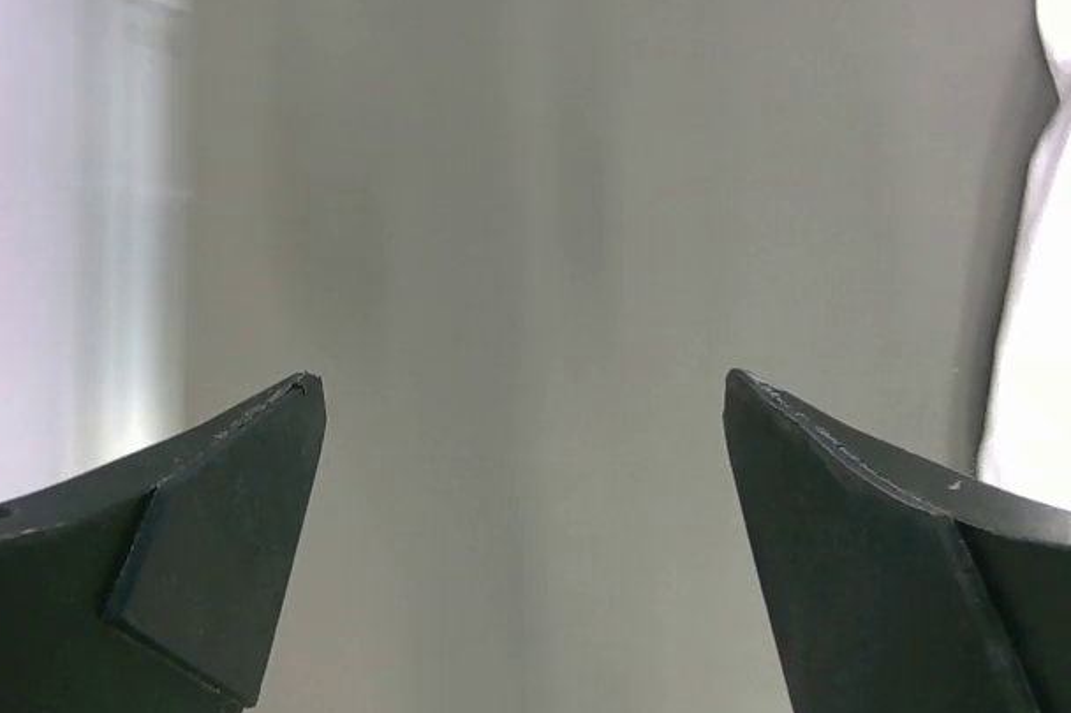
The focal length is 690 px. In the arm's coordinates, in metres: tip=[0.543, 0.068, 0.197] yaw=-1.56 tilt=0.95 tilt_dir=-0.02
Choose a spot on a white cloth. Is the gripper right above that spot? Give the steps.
White cloth: at (1026, 449)
Going straight down, the gripper lands at: (509, 370)
Error right in the picture ≈ 0.244 m
Error up in the picture ≈ -0.040 m
Picture right, in the arm's axes = (cos(yaw), sin(yaw)) = (cos(-1.56), sin(-1.56)) = (0.011, -1.000)
Picture up, in the arm's axes = (-sin(yaw), cos(yaw)) = (1.000, 0.011)
Move = error right · picture right + error up · picture up = 0.244 · (0.011, -1.000) + (-0.040) · (1.000, 0.011) = (-0.037, -0.244) m
Target = tip + move = (0.543, 0.068) + (-0.037, -0.244) = (0.506, -0.176) m
Distance to move = √((-0.037)² + (-0.244)²) = 0.247 m
Lined up (within 0.02 m)? 0.247 ≥ 0.02, so no
